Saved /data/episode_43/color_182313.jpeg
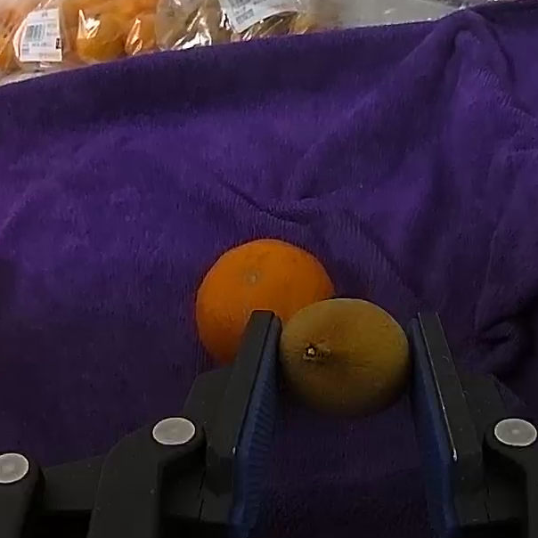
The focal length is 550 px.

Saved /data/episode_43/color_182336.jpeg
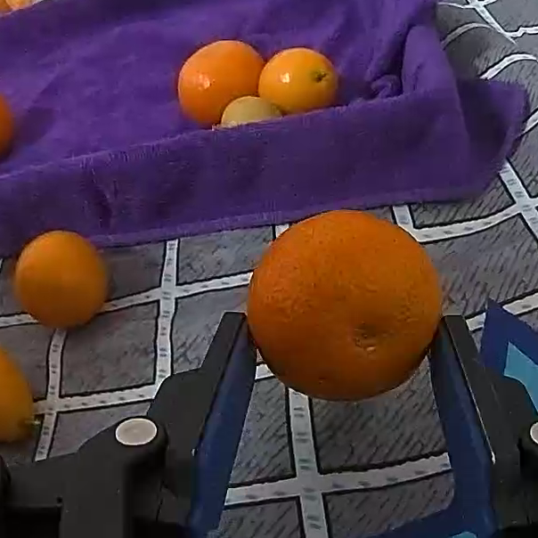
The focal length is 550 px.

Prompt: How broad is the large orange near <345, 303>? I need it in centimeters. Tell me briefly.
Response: A gripper closing on the large orange near <345, 303> needs an opening of about 3.9cm.

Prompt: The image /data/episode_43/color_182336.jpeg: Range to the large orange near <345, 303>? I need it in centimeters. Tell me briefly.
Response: The range from the camera to the large orange near <345, 303> is 10.3cm.

